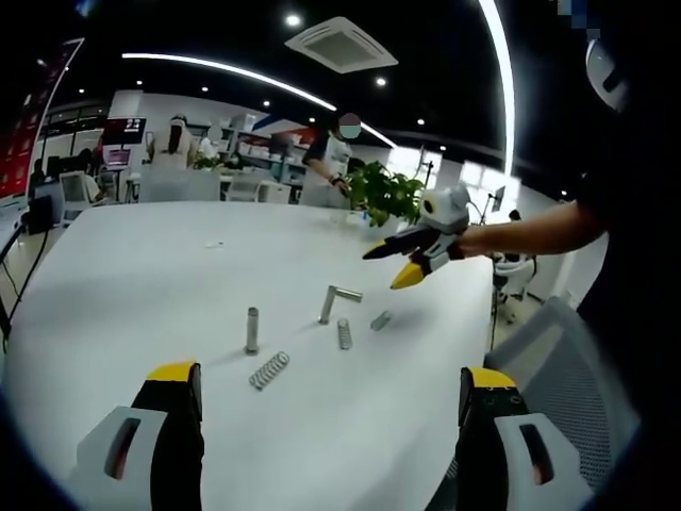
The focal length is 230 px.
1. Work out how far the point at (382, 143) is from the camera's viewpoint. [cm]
522.9
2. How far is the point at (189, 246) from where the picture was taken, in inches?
17.4
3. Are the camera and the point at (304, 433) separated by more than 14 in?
no
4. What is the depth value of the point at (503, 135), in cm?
281.9
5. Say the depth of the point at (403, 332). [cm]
33.9
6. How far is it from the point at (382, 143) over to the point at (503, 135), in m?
3.183
